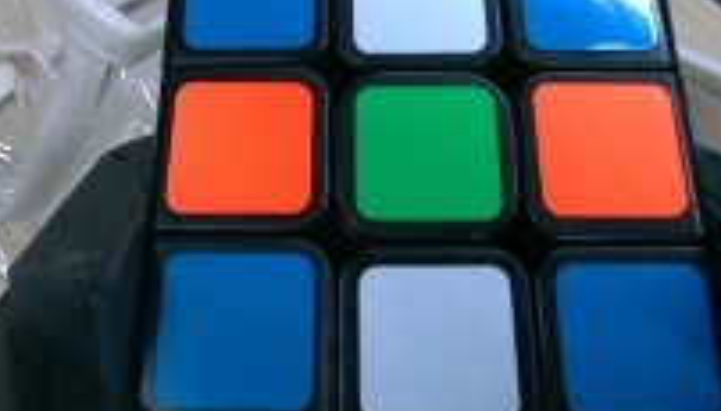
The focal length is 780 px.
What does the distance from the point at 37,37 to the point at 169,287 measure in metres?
0.12

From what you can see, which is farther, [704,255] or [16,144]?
[16,144]

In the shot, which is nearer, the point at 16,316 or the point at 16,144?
the point at 16,316

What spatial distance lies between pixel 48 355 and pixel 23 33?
5.31 inches

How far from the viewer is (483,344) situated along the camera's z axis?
0.08 meters

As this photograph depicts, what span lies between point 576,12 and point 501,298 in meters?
0.04

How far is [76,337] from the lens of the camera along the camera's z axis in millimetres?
70

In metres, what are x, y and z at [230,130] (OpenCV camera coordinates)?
(-0.015, -0.008, 0.086)

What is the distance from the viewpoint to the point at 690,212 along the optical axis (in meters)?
0.08

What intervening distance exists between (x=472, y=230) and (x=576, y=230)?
0.035 ft

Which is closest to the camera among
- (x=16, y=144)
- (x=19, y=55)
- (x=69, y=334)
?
(x=69, y=334)

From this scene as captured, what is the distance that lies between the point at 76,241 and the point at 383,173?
32 millimetres

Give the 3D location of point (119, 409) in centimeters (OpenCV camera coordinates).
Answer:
(-2.3, 1.9, 7.6)

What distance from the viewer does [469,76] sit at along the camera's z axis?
0.289 ft

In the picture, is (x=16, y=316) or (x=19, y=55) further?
(x=19, y=55)

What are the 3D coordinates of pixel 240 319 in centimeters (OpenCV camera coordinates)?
(-1.2, 1.1, 7.9)

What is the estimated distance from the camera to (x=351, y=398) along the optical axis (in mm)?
77

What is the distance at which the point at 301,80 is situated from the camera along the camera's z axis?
0.289ft

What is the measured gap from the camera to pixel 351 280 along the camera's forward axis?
81mm

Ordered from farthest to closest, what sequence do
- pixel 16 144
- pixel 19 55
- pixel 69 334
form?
pixel 16 144 → pixel 19 55 → pixel 69 334

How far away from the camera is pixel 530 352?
3.09 inches

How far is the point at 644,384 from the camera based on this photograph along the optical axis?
7.7cm
